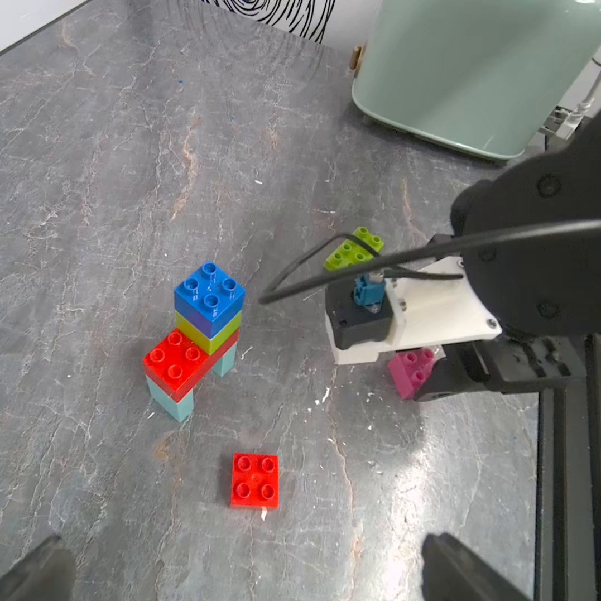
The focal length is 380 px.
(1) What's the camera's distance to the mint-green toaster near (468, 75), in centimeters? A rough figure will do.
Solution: 41
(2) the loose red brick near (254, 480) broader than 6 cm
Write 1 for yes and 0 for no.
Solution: 0
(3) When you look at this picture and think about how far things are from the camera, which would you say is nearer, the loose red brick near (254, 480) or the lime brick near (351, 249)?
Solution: loose red brick
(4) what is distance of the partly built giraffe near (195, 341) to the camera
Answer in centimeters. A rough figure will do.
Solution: 25
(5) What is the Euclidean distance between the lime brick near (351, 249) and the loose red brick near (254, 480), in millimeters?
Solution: 234
